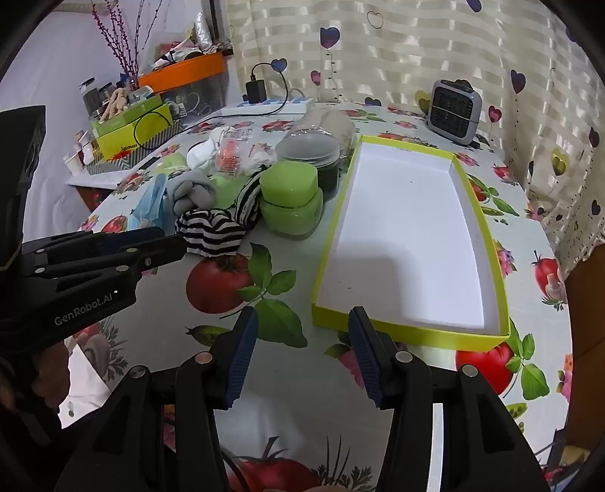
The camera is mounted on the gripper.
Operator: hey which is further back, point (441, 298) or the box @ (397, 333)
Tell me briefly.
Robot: Looks like point (441, 298).
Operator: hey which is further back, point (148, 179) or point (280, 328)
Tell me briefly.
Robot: Looks like point (148, 179).
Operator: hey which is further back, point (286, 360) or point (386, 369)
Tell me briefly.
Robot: Looks like point (286, 360).
